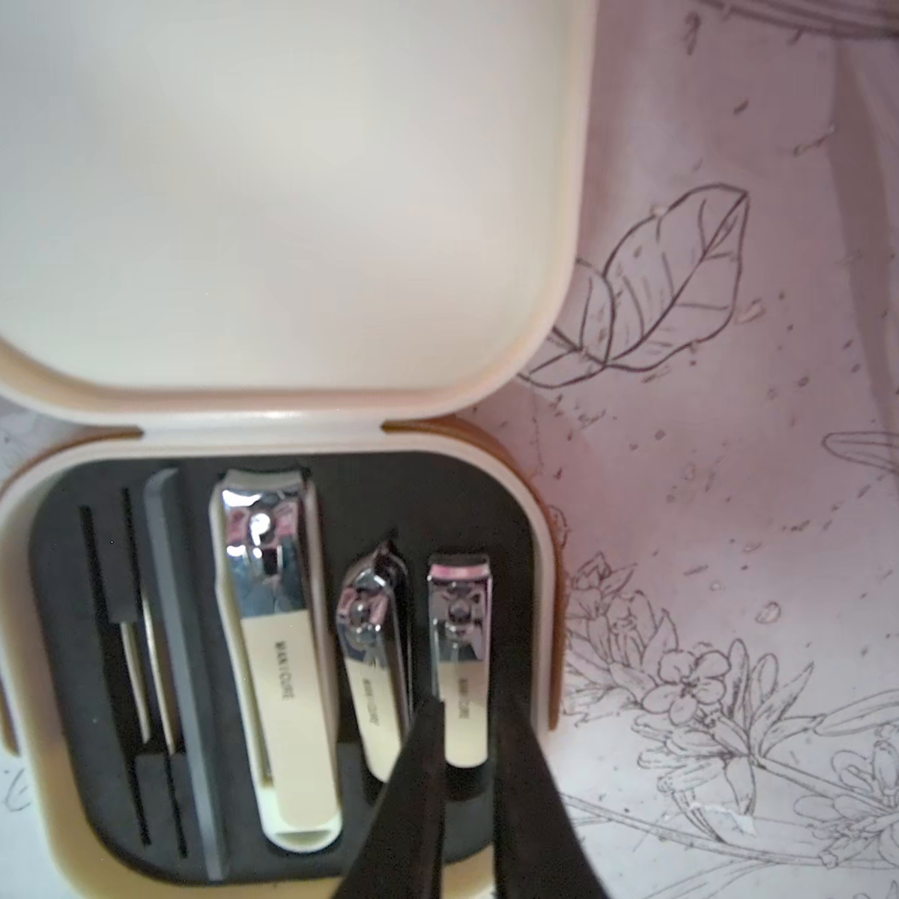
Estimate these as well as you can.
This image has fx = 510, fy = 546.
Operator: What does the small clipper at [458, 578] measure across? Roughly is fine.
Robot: 12mm
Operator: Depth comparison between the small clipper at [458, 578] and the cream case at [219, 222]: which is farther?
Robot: the small clipper
